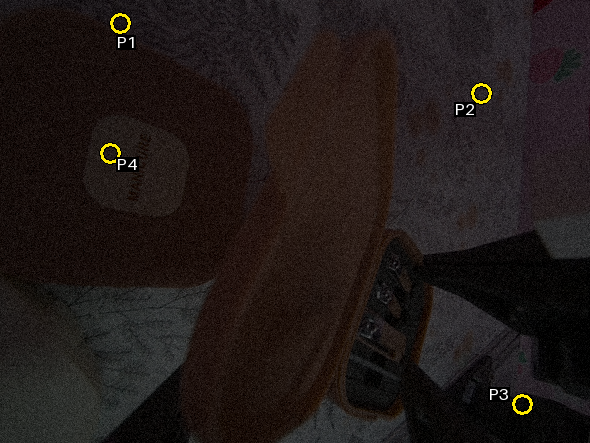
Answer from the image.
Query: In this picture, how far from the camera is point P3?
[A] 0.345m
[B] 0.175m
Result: A
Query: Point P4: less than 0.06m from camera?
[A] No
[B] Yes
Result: A
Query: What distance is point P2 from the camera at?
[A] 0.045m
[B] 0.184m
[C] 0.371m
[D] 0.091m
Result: C
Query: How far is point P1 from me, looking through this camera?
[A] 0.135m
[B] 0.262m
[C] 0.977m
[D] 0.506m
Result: A
